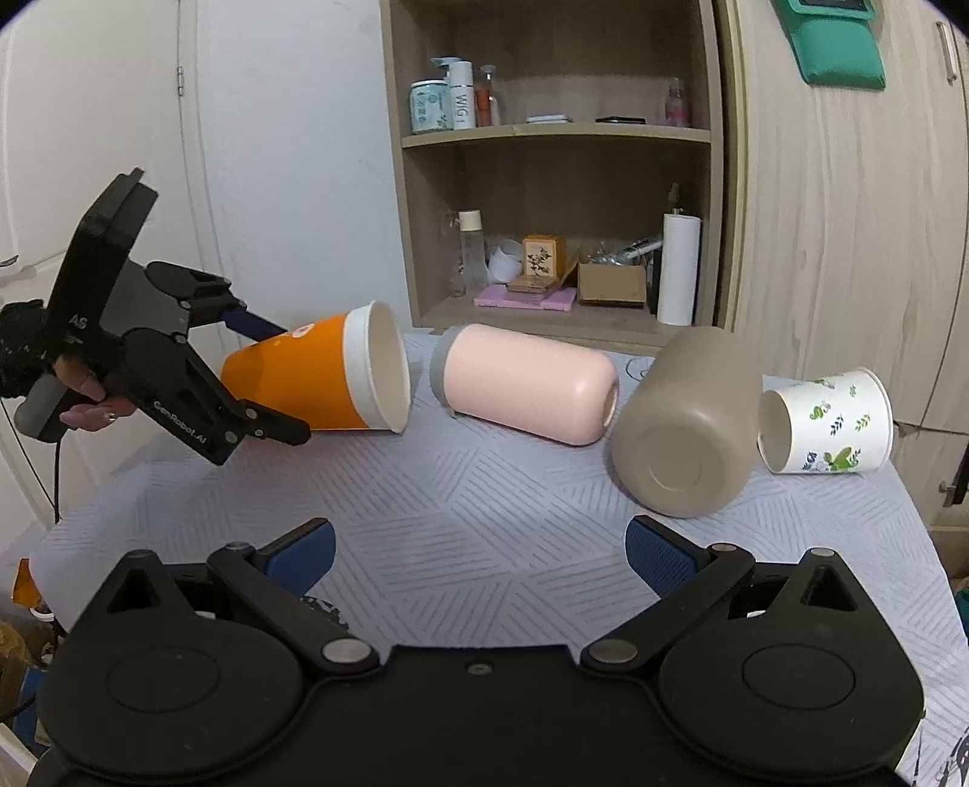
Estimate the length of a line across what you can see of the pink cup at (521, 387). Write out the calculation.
Real span ≈ 6.1 cm
Opposite edges: (511, 428), (535, 335)
Span in the image = √((535 - 511)² + (428 - 335)²) = 96 px
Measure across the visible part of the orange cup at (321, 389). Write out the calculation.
Real span ≈ 7.3 cm
Opposite edges: (301, 326), (335, 431)
Span in the image = √((335 - 301)² + (431 - 326)²) = 110 px
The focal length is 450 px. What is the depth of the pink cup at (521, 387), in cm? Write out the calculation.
Depth = focal length × real span / span in the image = 450 × 6.1 / 96 = 28.6 cm
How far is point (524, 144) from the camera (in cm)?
78.4
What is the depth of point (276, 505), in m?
0.250
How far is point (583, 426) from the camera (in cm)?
26.2
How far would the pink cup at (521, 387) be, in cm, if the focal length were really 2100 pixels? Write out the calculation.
Depth = focal length × real span / span in the image = 2100 × 6.1 / 96 = 133.4 cm
